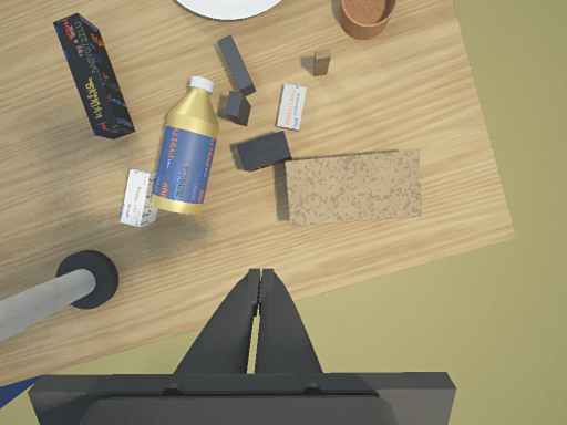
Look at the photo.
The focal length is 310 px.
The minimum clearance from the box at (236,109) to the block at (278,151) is 30 mm.
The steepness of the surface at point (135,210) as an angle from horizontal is 1°.
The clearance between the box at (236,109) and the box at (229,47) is 10 mm.
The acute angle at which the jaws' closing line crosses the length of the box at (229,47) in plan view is 66°.
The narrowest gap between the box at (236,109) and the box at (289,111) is 43 mm.
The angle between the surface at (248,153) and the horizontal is 0°.
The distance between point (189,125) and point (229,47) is 121 mm.
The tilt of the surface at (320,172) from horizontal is 0°.
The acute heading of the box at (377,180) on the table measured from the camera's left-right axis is 5°.
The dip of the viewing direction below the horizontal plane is 84°.
